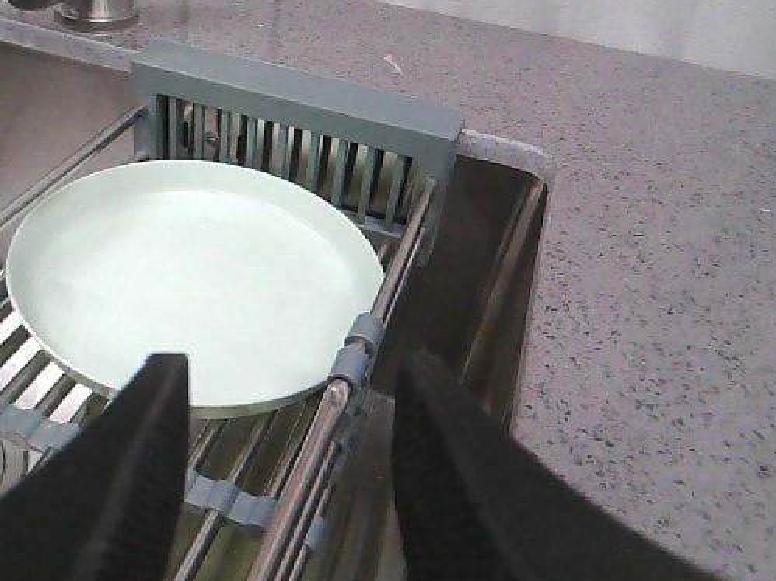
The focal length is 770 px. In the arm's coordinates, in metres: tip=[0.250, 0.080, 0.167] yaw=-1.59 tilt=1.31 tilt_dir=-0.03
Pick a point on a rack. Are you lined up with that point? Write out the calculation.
Rack: pixel (283, 132)
Where the gripper would land if lowered vertically: below the image
Offset right in the image ≈ 0.001 m
Offset up in the image ≈ 0.309 m
Image right, in the arm's axes = (cos(yaw), sin(yaw)) = (cos(-1.59), sin(-1.59)) = (-0.019, -1.000)
Image up, in the arm's axes = (-sin(yaw), cos(yaw)) = (1.000, -0.019)
Move = offset right × image right + offset up × image up = 0.001 × (-0.019, -1.000) + 0.309 × (1.000, -0.019) = (0.309, -0.007) m
Goal = tip + move = (0.250, 0.080) + (0.309, -0.007) = (0.559, 0.073) m
Length of the move = √(0.309² + (-0.007)²) = 0.309 m
Lined up (within 0.02 m)? 0.309 ≥ 0.02, so no
